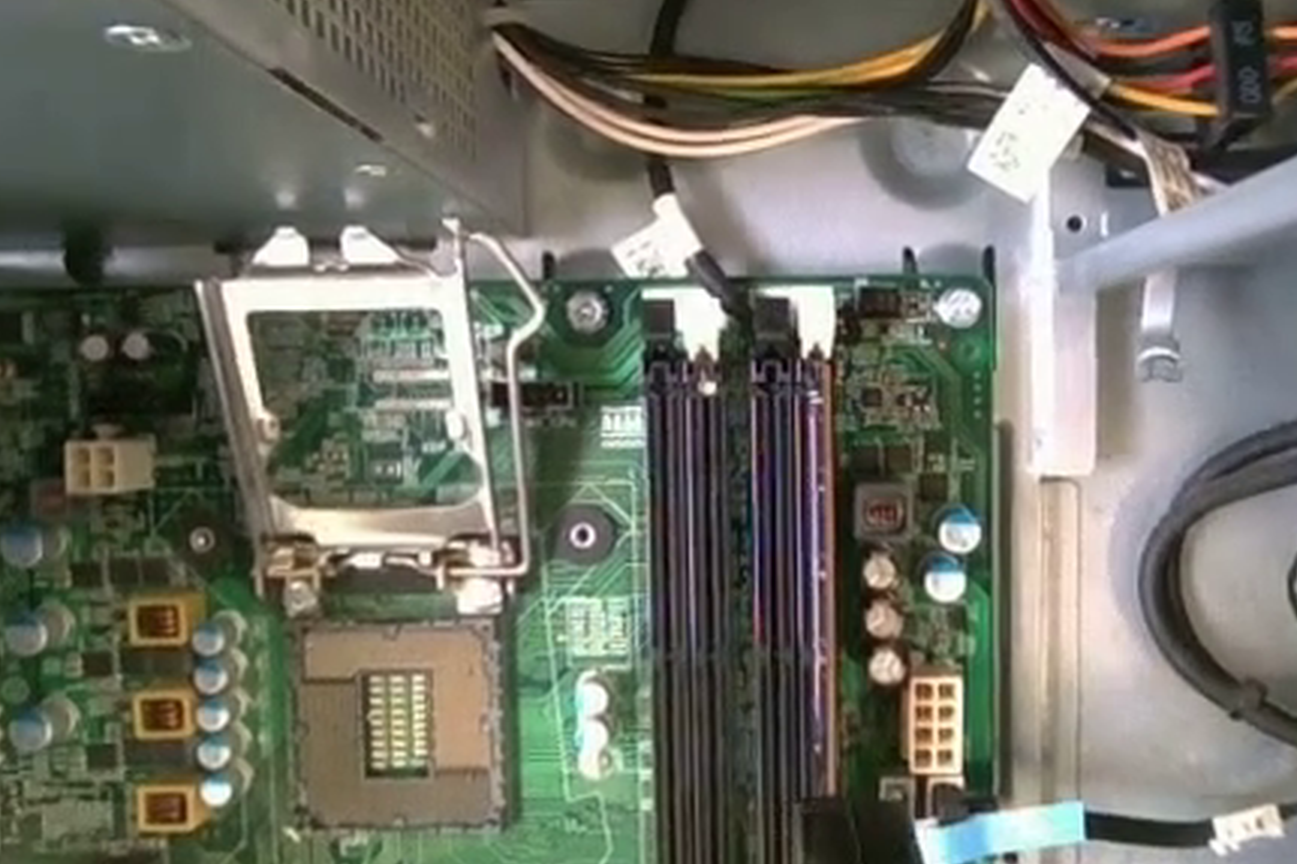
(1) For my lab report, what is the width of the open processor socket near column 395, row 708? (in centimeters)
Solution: 4.0 centimeters
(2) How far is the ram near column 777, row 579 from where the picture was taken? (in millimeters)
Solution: 228 millimeters
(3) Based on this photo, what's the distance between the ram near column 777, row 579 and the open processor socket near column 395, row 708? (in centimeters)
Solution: 8.0 centimeters
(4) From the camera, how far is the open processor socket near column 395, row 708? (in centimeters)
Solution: 23.3 centimeters
